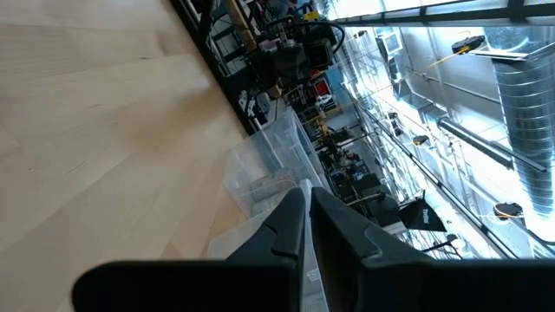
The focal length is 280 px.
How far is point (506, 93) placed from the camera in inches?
98.32

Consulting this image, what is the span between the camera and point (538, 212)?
9.422 ft

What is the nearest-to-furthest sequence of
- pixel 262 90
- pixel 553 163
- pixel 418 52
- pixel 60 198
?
pixel 60 198
pixel 262 90
pixel 553 163
pixel 418 52

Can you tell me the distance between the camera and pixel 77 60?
281 mm

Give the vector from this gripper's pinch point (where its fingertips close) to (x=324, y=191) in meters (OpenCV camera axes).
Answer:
(0.007, -0.005, -0.008)

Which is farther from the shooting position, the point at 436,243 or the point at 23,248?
the point at 436,243

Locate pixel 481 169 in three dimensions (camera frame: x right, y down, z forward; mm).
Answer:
(2752, 208, 3722)

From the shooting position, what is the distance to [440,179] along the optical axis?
4671mm

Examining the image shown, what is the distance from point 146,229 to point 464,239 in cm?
514.1

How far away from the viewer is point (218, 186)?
1.474 ft

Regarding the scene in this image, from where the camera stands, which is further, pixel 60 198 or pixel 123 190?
pixel 123 190

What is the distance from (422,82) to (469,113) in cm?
103.3

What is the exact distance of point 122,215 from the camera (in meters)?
0.249

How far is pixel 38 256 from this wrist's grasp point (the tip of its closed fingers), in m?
0.177

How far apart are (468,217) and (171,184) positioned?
4.851 meters

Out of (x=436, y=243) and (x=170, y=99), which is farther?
(x=436, y=243)

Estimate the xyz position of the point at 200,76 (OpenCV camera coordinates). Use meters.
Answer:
(-0.159, -0.164, 0.600)

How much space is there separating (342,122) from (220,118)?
471.2 centimetres

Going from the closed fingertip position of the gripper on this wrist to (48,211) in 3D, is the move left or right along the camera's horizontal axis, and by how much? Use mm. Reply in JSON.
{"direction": "left", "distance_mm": 166}

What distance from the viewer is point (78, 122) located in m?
0.249

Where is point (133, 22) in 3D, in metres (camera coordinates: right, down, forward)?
(-0.217, -0.202, 0.429)

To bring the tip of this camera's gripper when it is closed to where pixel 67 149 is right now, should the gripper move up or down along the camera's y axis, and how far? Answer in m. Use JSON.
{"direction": "up", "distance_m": 0.022}

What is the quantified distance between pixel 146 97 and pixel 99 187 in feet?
0.548

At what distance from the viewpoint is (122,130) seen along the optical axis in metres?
0.298

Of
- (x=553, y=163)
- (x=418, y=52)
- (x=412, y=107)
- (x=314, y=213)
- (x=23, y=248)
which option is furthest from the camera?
(x=412, y=107)

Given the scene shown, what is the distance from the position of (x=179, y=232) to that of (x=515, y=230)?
4.391m

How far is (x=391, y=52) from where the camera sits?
15.833 feet
